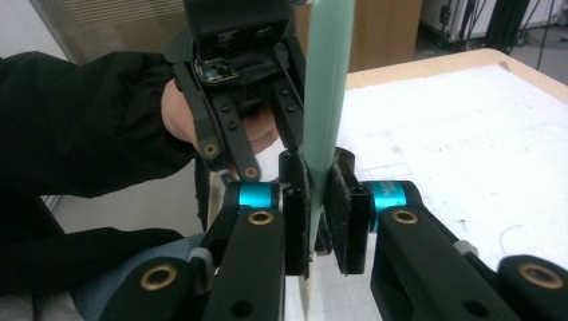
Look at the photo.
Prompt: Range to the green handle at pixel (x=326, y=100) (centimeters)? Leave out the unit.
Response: 8.0

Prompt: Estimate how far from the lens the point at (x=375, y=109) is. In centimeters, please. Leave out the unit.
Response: 47.2

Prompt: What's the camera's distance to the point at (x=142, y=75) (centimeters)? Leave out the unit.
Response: 24.5

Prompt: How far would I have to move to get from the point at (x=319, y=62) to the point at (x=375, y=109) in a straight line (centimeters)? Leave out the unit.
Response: 42.4

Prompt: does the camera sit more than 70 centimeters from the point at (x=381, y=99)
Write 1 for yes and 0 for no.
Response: 0

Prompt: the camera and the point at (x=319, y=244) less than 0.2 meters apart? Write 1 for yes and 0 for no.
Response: 1

